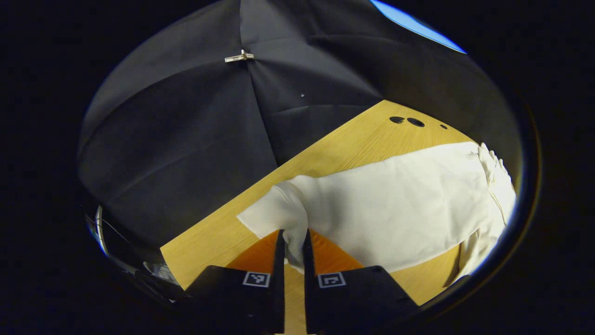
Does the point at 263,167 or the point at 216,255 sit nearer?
the point at 216,255

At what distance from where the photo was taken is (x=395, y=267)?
9.9 centimetres

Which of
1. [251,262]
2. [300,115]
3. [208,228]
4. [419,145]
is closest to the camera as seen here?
[251,262]

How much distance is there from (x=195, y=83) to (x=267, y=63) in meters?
0.259

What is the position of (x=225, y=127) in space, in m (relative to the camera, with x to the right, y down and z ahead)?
(-0.250, -0.177, 0.461)

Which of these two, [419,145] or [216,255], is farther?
[419,145]

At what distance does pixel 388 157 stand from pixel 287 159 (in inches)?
17.26

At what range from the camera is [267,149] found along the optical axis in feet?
1.916

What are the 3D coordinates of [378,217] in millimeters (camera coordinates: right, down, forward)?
(96, 62, 148)

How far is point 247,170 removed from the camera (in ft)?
1.924

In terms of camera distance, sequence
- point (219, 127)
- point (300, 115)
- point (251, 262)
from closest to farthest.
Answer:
point (251, 262)
point (219, 127)
point (300, 115)

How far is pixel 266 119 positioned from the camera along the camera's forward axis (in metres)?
0.515

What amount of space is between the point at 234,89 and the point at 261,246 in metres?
0.524

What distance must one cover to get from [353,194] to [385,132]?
22.1 cm

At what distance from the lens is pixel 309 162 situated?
24.9 cm

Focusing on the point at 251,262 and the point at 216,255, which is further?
the point at 216,255

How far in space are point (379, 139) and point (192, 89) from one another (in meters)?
0.561

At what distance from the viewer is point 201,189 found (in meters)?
0.514

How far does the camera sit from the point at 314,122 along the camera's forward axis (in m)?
0.525

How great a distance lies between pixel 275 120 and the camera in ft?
1.714

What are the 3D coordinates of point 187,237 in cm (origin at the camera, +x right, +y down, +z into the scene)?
(-16.0, 11.0, 15.3)

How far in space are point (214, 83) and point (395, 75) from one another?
0.581 m

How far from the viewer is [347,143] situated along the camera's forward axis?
275 mm
